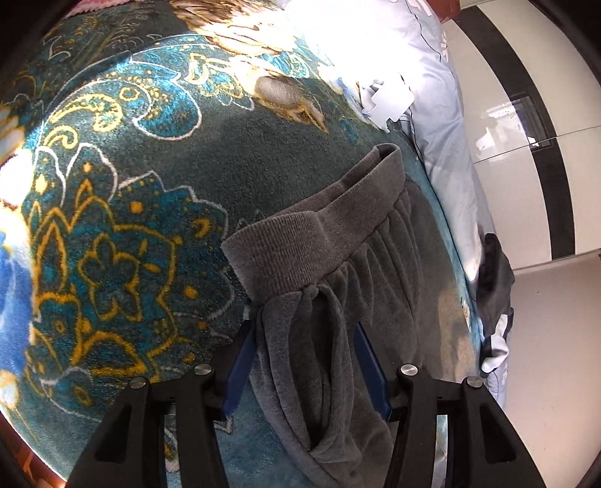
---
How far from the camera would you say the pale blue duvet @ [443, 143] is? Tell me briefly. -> About 33.4 cm.
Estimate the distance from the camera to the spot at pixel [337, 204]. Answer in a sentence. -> It's roughly 16.9 cm from the lens.
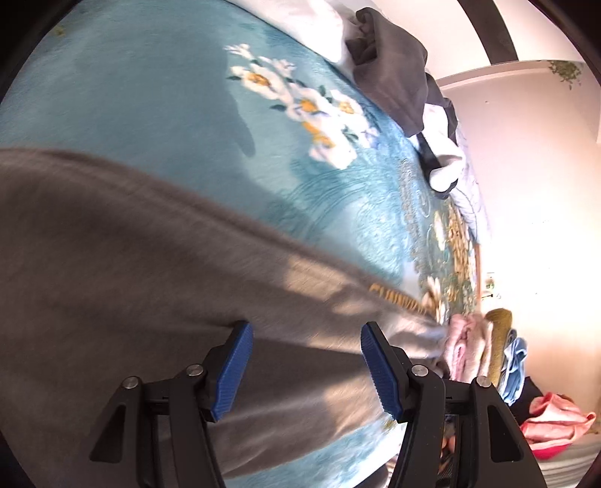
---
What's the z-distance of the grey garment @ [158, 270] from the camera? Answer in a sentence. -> It's 9.9 cm away.
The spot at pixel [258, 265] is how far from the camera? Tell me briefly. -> Somewhere near 13.3 cm.
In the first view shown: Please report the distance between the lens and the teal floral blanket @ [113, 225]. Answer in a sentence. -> It's about 8.6 cm away.
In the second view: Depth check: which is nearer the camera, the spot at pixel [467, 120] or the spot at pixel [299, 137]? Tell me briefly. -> Should be the spot at pixel [299, 137].
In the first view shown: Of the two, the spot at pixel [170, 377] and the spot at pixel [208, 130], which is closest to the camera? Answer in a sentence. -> The spot at pixel [170, 377] sits closer.
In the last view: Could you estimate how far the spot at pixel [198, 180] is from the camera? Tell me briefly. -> Roughly 13.1 cm.
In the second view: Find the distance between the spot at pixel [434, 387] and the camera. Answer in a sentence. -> It's roughly 6.3 cm from the lens.
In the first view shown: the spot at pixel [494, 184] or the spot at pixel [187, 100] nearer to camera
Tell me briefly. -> The spot at pixel [187, 100].
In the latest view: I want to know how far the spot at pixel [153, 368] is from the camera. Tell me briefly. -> Looks like 9.1 cm.
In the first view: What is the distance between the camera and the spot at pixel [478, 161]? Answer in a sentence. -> It's roughly 118.3 cm from the lens.
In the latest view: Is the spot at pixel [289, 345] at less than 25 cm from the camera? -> Yes.
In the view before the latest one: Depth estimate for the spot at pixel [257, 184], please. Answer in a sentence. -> That's 14.9 cm.
